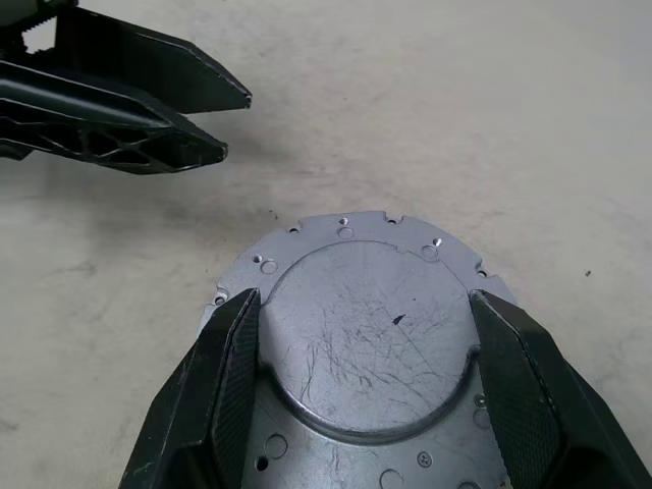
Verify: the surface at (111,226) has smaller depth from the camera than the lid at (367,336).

no

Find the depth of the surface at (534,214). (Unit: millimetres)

156 mm

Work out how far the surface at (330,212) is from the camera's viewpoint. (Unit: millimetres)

162 mm

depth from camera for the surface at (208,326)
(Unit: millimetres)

86 mm

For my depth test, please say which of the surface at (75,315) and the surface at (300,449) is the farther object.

the surface at (75,315)

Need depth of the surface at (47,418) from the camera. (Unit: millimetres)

110 mm

